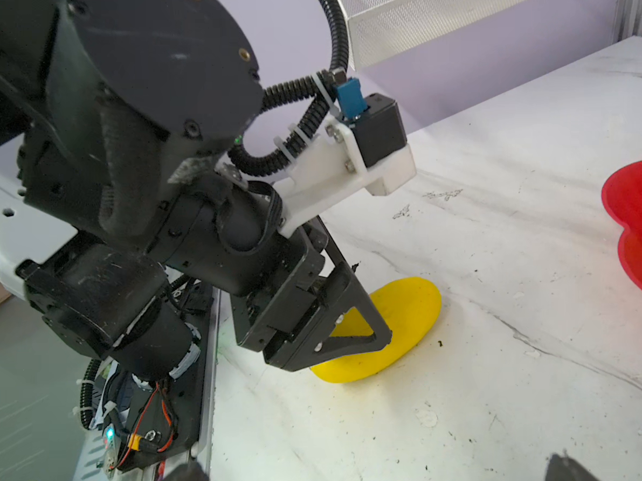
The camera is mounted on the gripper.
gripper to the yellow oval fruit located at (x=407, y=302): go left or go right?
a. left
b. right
b.
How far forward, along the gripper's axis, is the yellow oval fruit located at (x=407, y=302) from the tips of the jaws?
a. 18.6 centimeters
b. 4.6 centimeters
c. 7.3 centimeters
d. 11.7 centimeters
a.
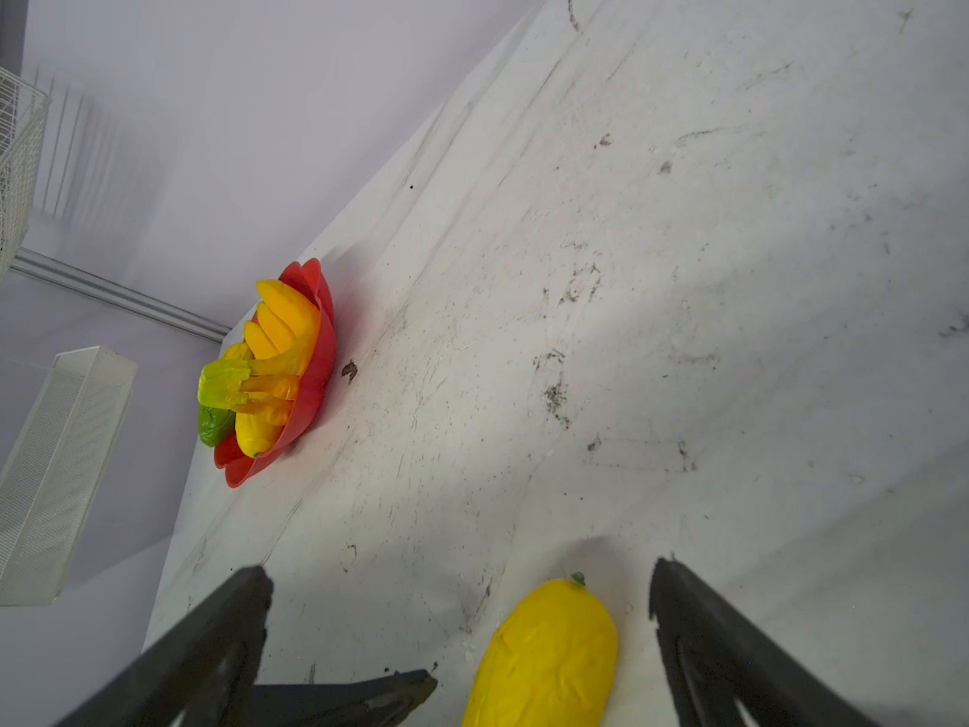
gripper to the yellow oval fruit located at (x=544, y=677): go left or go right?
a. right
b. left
a.
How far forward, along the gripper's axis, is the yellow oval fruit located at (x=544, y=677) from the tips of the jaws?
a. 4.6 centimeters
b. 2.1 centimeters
b.
